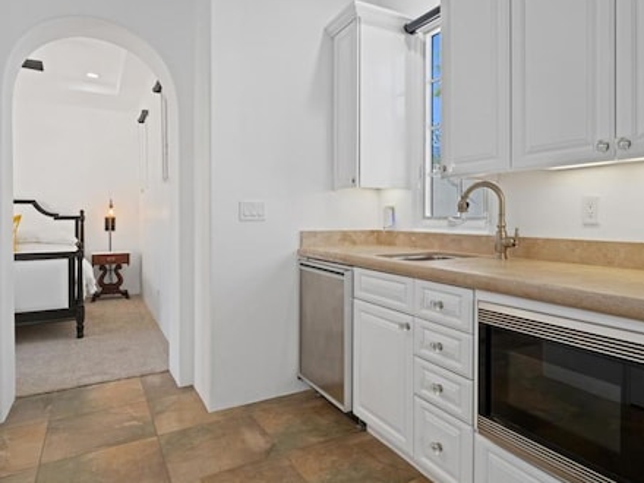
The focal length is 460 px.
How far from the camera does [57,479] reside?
2.09 metres

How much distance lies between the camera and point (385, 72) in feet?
9.10

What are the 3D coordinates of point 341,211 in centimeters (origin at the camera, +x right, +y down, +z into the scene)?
(14, -21, 308)

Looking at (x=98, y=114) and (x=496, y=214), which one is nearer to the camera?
(x=496, y=214)

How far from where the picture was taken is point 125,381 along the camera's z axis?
326 centimetres

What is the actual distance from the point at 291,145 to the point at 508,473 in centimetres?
212

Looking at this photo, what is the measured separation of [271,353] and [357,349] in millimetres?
755

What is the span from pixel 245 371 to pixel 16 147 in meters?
5.62

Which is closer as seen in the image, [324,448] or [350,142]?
[324,448]

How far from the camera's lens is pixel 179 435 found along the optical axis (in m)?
2.46

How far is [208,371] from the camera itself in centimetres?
275

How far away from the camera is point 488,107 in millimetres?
1853

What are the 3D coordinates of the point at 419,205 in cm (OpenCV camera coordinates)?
(63, -23, 289)

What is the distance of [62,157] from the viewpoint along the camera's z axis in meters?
6.73

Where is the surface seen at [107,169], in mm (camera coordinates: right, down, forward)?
(-3202, -1098, 7012)

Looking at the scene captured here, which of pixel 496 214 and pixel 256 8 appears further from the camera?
pixel 256 8

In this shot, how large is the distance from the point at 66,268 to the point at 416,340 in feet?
12.3

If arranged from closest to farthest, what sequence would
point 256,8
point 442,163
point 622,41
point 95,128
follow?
point 622,41 < point 442,163 < point 256,8 < point 95,128

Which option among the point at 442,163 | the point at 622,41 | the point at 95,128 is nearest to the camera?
the point at 622,41

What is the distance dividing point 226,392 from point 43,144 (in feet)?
18.4

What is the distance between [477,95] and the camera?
189 cm

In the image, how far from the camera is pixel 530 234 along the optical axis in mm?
2089

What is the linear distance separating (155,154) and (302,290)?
2.78 meters
